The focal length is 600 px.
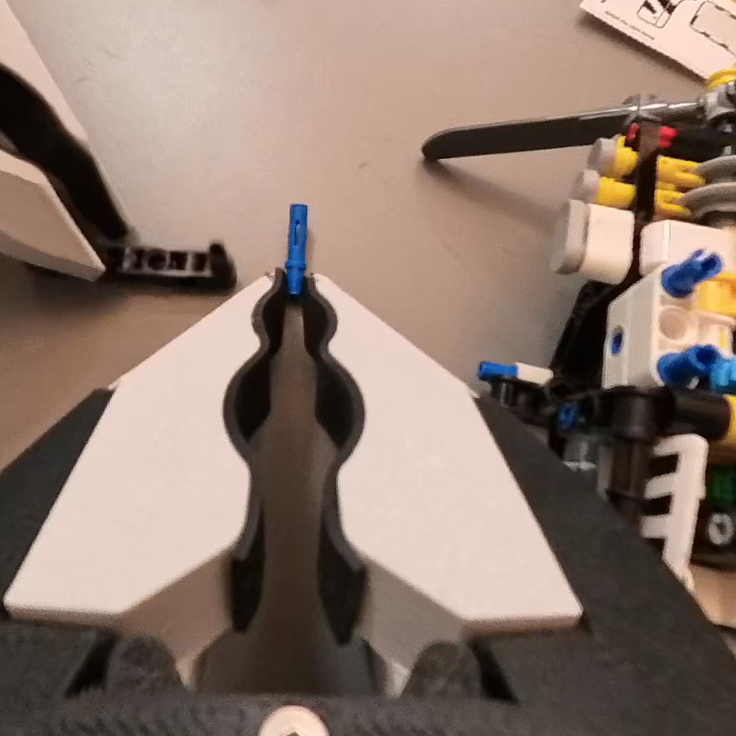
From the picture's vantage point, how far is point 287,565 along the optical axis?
0.141 m

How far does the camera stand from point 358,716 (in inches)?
2.14

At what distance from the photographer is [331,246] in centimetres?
15.8

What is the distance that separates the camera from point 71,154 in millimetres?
131

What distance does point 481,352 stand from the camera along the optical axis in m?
0.157

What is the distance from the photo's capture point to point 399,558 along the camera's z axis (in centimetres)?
7.2

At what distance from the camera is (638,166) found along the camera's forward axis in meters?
0.127

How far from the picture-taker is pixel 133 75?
16.2cm

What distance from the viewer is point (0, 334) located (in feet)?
0.471

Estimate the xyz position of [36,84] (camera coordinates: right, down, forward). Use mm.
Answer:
(-77, -65, 125)
